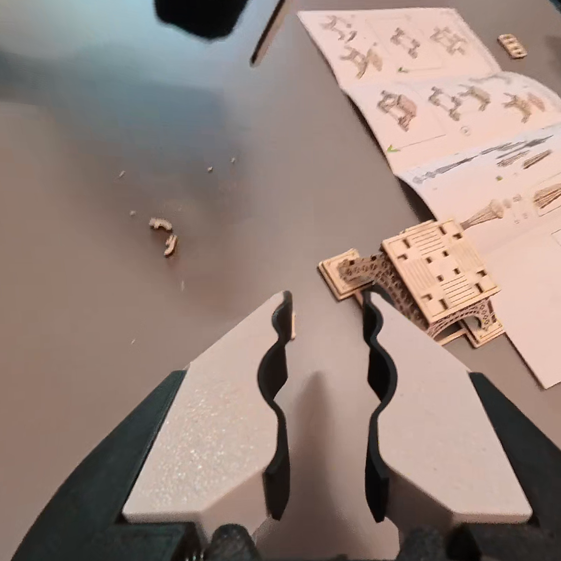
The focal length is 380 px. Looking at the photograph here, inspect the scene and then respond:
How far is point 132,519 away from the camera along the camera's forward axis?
0.201 feet

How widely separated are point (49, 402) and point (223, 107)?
20.7cm

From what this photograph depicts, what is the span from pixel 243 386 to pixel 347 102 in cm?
26.8

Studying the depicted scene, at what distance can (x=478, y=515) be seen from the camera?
2.13 inches

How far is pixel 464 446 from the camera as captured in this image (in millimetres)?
66

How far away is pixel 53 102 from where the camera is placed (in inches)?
10.28

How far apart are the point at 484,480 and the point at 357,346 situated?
13.7 cm

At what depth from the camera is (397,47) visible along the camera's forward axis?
0.338m

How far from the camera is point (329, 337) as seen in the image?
0.197m

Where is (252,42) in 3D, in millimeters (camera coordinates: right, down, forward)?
(-16, -175, 317)

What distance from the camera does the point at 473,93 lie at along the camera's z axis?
0.983ft

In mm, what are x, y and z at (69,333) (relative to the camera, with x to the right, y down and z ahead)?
(-95, 27, 188)

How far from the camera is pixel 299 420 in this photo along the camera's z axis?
0.570 feet

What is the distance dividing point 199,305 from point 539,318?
0.635 feet

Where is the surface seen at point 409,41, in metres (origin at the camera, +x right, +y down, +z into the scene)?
(0.116, -0.201, 0.343)

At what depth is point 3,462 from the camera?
0.519 ft
